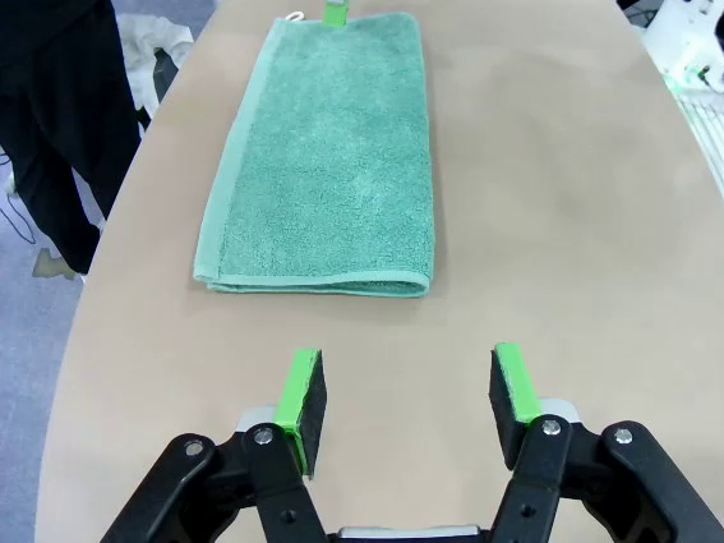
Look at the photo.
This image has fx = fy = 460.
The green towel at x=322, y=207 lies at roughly 36 cm from the camera.
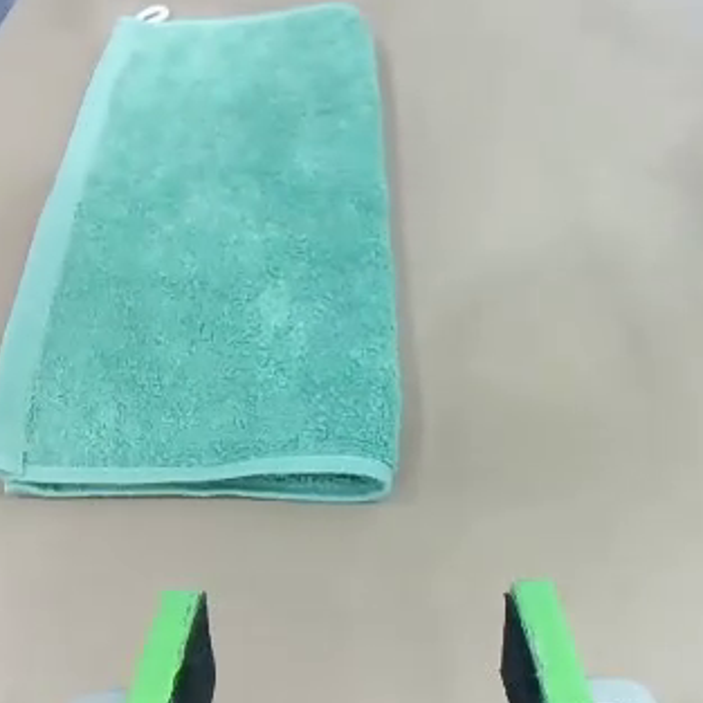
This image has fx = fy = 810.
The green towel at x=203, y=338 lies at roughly 36 cm from the camera.
